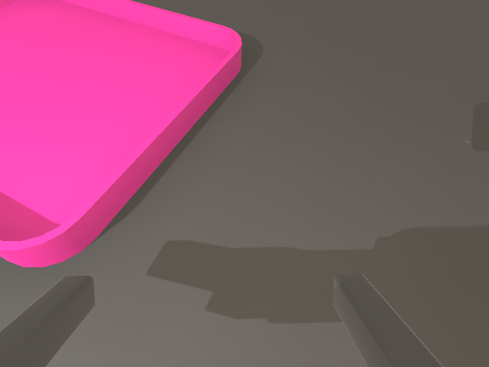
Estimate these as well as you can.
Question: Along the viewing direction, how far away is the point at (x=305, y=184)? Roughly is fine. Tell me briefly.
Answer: Close to 196 mm.

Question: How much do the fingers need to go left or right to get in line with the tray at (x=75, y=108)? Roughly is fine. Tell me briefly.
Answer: 119 mm left, roughly.

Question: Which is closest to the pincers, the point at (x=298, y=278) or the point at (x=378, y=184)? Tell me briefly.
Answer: I'd say the point at (x=298, y=278).

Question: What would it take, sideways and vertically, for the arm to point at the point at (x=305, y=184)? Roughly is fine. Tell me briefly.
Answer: Adjust 56 mm right and 30 mm up.

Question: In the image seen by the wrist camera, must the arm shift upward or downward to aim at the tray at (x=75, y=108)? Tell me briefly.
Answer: Up in the wrist-cam view.

